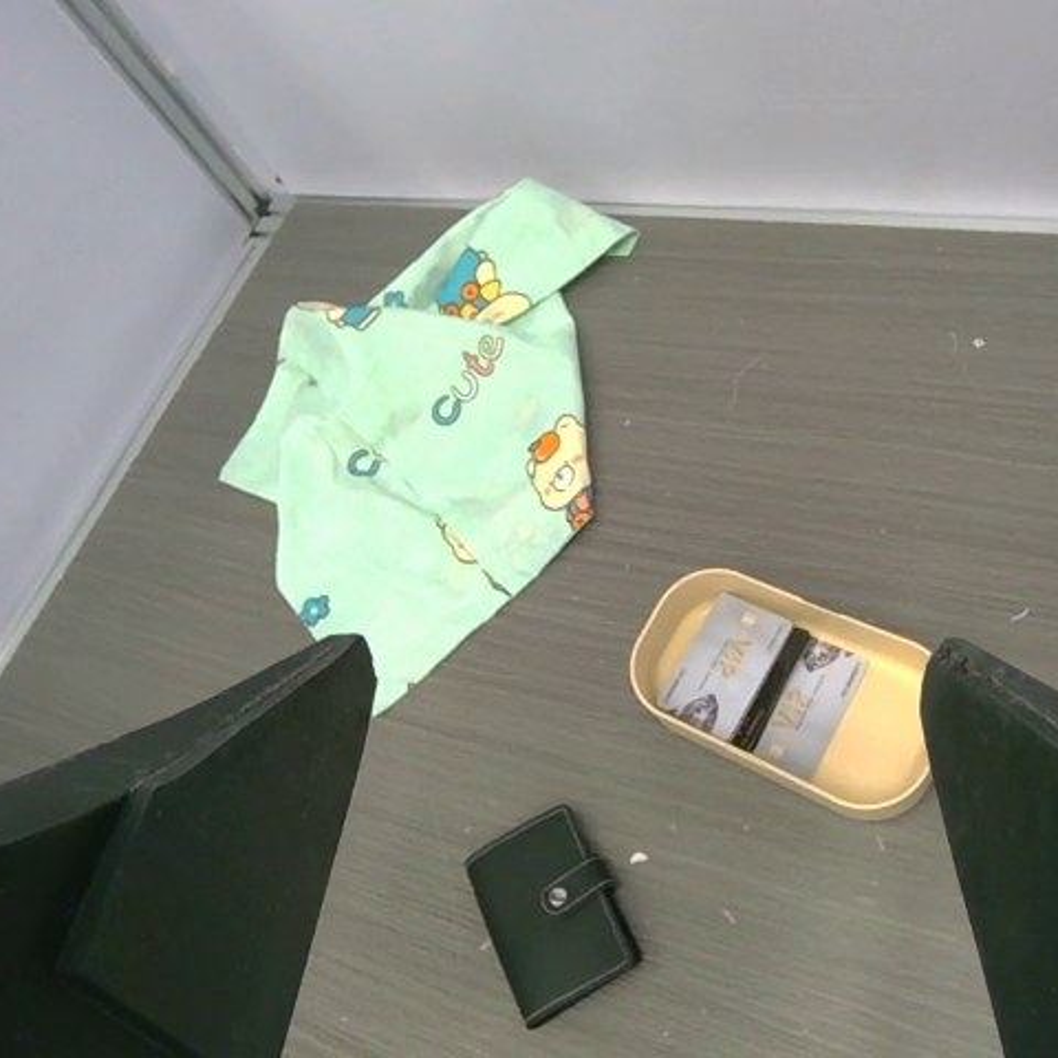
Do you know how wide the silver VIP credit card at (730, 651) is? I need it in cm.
Around 5.2 cm
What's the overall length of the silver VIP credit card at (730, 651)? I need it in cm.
Around 8.4 cm
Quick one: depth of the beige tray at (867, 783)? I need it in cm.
Around 55.1 cm
